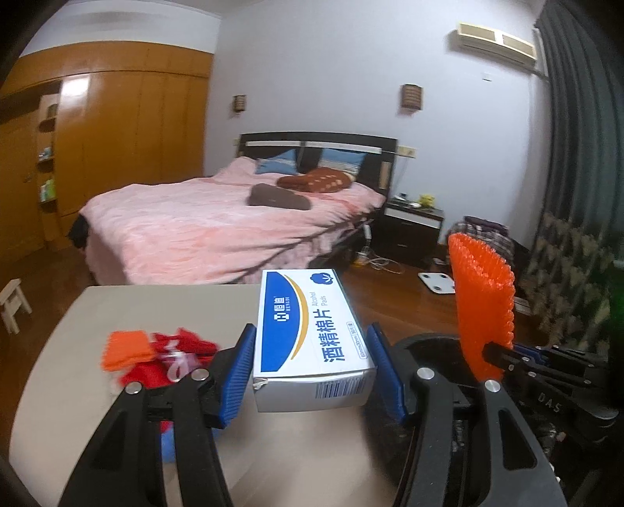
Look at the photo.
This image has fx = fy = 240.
From the camera's viewpoint, is the surface at (190, 245) closer in than the table located at (163, 307)?
Options: Yes | No
No
Find the depth of the surface at (184, 167).
Options: 1152.8 centimeters | 581.2 centimeters | 147.7 centimeters | 293.0 centimeters
293.0 centimeters
how much behind the surface at (148, 315) is the surface at (441, 180)
Options: 75.8 centimeters | 144.0 centimeters
144.0 centimeters
Need the farther of the surface at (357, 178) and the surface at (133, 274) from the camera.
Options: the surface at (357, 178) | the surface at (133, 274)
the surface at (357, 178)
